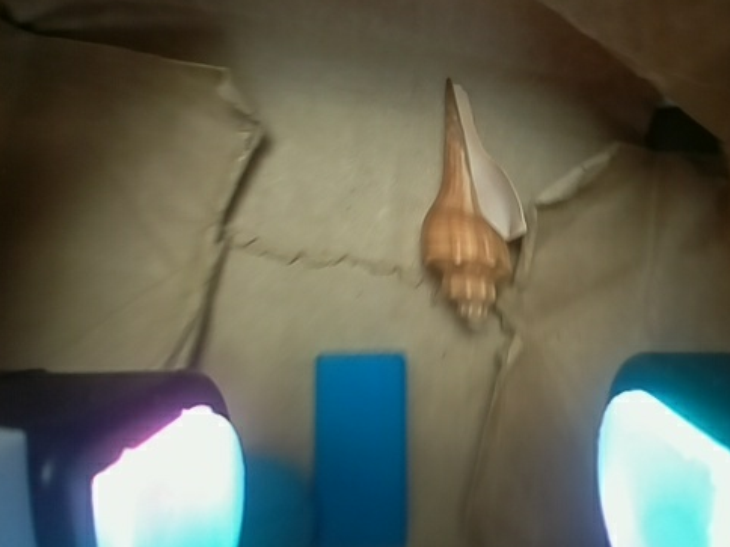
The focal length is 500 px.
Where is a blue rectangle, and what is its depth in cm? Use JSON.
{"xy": [361, 388], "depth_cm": 16.0}
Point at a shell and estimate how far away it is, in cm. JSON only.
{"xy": [462, 247], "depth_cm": 15.1}
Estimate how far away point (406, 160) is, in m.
0.18
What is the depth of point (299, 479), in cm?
15.6
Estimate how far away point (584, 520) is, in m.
0.16
